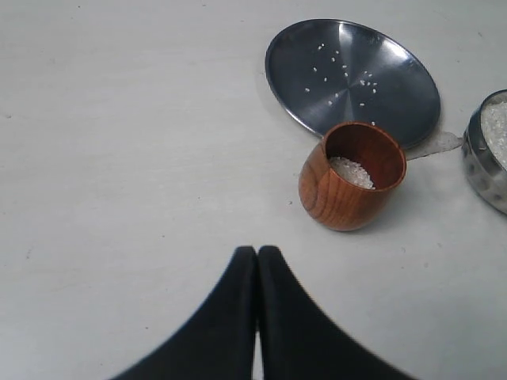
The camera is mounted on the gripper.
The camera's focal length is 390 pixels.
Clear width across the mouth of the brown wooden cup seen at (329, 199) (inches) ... 2.5 inches
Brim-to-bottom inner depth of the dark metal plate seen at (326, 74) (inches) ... 0.6 inches
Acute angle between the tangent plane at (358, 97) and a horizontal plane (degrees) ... 0°
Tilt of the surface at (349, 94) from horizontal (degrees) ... 6°
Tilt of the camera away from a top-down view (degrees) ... 32°
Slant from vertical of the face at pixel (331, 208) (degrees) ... 3°
